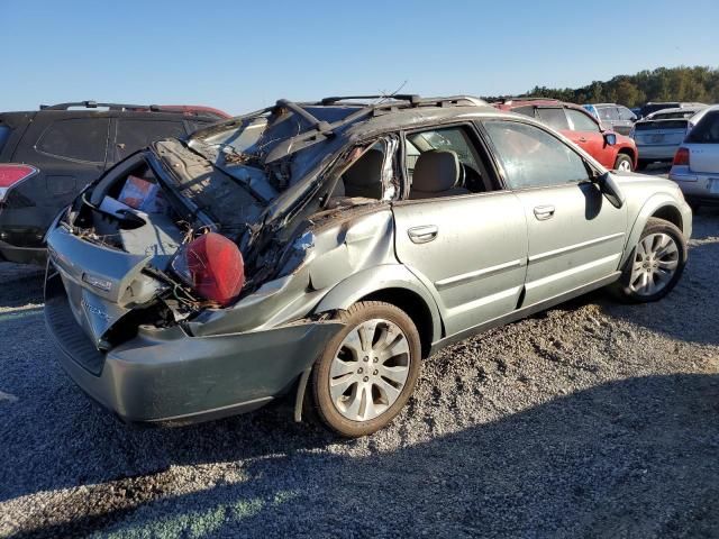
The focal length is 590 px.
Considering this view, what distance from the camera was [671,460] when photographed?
293 cm

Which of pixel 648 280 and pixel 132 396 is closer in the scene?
pixel 132 396

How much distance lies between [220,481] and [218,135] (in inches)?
96.4

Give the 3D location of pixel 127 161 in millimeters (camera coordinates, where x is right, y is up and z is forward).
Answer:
(-1662, 777, 4262)

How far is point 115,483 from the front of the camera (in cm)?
293

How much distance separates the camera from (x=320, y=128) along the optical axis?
3438mm

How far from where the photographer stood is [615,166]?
39.9ft

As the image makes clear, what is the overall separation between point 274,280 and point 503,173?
1823 mm

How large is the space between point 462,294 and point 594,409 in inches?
39.6

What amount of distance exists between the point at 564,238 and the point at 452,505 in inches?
84.1

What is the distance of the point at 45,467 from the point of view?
3061 millimetres

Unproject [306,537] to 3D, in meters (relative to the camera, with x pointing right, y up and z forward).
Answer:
(-0.23, -1.13, 2.51)

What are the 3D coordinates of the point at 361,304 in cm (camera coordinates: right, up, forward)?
(1, -18, 308)

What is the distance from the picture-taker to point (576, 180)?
4324 mm

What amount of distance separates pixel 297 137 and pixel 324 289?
3.07 feet

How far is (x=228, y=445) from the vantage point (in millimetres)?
3264

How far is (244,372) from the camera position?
9.06ft

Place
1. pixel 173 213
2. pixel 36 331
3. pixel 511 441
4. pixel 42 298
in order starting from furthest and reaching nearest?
pixel 42 298 > pixel 36 331 > pixel 173 213 > pixel 511 441

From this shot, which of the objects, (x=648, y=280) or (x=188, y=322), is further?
(x=648, y=280)

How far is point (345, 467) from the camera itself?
3.01 meters

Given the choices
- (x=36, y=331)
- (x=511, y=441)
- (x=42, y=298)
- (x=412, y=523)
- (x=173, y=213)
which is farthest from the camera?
(x=42, y=298)

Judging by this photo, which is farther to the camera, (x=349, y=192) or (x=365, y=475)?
(x=349, y=192)

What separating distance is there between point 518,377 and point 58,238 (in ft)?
9.56
